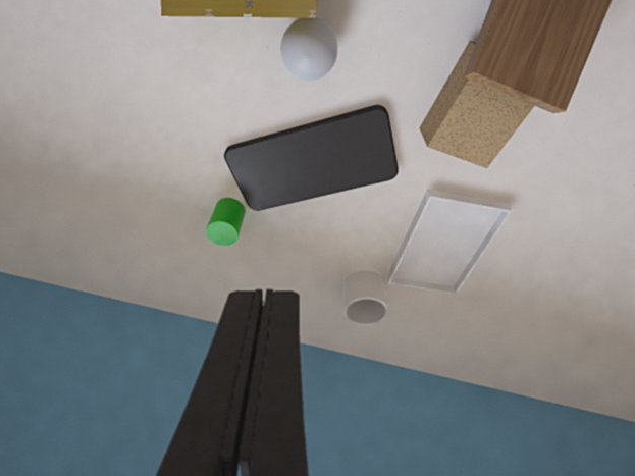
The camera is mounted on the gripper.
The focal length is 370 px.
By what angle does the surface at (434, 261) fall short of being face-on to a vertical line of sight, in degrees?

0

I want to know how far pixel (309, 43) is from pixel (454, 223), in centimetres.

22.4

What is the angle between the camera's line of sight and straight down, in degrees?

41

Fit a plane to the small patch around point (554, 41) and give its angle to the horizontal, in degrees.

30

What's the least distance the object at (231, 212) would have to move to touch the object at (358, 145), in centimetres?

0.7

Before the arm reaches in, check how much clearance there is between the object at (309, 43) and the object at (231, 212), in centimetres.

13.8

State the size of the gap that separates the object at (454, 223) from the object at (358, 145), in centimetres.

3.6

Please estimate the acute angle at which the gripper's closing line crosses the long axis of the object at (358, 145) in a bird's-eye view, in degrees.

18

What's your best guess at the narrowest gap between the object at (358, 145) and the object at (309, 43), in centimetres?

3.9

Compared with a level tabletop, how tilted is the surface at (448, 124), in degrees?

1

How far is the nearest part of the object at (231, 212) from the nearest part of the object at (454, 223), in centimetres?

16.6

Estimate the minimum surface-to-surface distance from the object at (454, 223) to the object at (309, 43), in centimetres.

14.6

